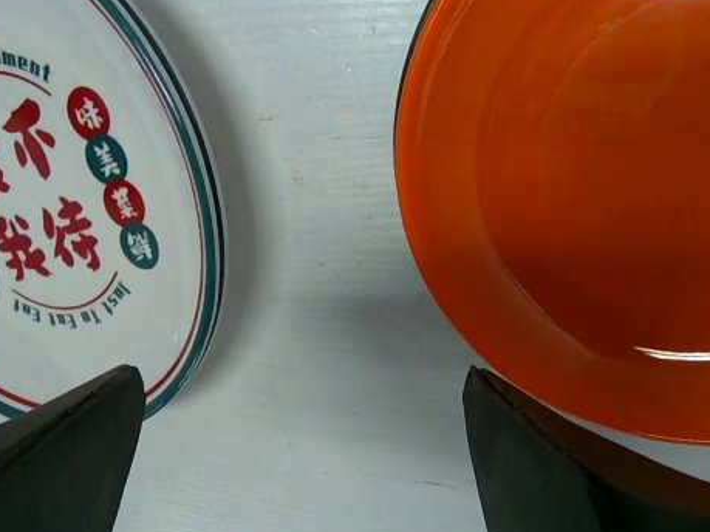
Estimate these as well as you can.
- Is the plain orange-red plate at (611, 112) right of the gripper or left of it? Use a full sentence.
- In the photo, the plain orange-red plate at (611, 112) is found to the right of the gripper.
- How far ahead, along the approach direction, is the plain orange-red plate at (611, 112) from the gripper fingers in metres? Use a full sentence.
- The forward offset of the plain orange-red plate at (611, 112) from the gripper's fingertips along the gripper's pointing direction is 0.057 m.
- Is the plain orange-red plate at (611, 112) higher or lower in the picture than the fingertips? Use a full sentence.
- The plain orange-red plate at (611, 112) is higher in the picture.
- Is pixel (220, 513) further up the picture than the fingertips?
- No.
